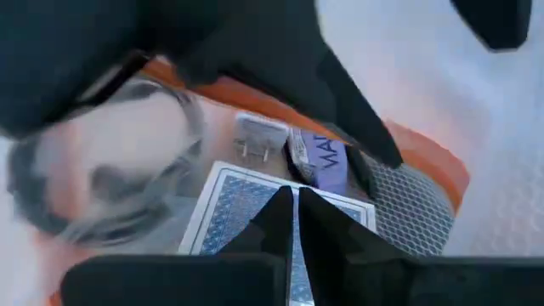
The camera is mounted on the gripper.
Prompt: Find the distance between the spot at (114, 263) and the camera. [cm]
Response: ~3.3 cm

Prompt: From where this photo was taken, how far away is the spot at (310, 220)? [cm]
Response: ~8.2 cm

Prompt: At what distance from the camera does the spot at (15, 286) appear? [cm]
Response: ~10.2 cm

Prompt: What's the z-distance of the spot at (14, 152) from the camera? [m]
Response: ~0.131 m

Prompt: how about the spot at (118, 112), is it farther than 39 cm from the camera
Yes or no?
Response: No

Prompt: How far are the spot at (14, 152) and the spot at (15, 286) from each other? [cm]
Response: ~6.5 cm

